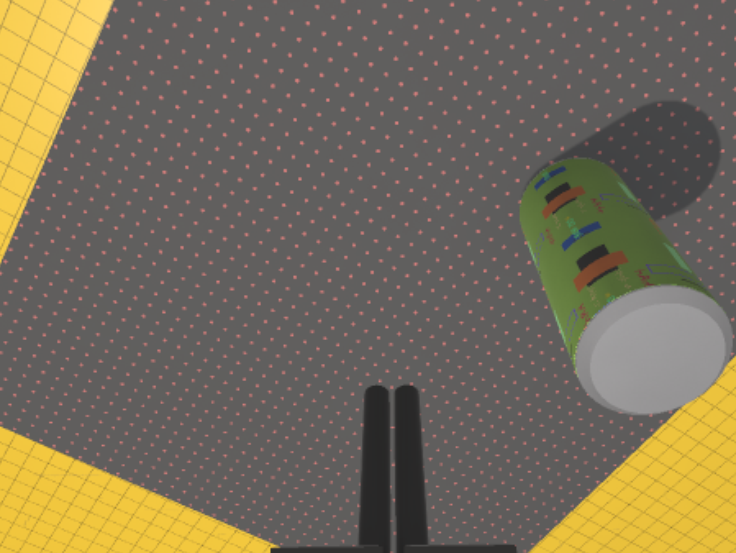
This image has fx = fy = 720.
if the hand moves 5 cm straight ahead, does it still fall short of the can Yes.
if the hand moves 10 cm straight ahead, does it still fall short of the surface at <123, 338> Yes.
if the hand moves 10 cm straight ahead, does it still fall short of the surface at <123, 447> Yes.
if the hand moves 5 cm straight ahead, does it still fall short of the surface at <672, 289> Yes.
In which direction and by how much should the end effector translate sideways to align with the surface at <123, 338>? Left by 14.6 cm.
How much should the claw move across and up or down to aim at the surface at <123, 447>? Left by 16.0 cm, then down by 22.1 cm.
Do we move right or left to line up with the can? Right.
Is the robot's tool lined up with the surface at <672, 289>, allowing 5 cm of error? No.
